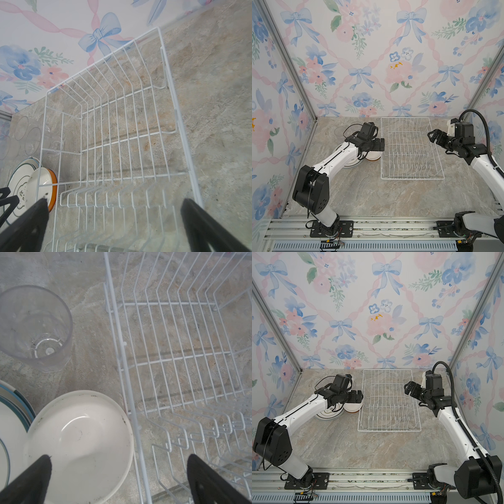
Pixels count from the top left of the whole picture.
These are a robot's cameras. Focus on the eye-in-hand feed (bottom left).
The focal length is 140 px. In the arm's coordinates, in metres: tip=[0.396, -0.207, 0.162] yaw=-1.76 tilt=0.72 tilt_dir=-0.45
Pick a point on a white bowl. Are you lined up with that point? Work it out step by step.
White bowl: pixel (82, 437)
Where the gripper would land if it went straight down: (100, 437)
Gap right in the picture: about -0.025 m
Gap up in the picture: about 0.000 m
Picture right, in the arm's axes = (cos(yaw), sin(yaw)) = (cos(-1.76), sin(-1.76)) = (-0.188, -0.982)
Picture up, in the arm's axes = (-sin(yaw), cos(yaw)) = (0.982, -0.188)
Move = gap right * picture right + gap up * picture up = -0.025 * (-0.188, -0.982) + 0.000 * (0.982, -0.188) = (0.005, 0.025) m
Target = tip + move = (0.396, -0.207) + (0.005, 0.025) = (0.401, -0.182) m
Length of the move = sqrt(0.005^2 + 0.025^2) = 0.025 m
Lined up (within 0.02 m)? 0.025 >= 0.02, so no
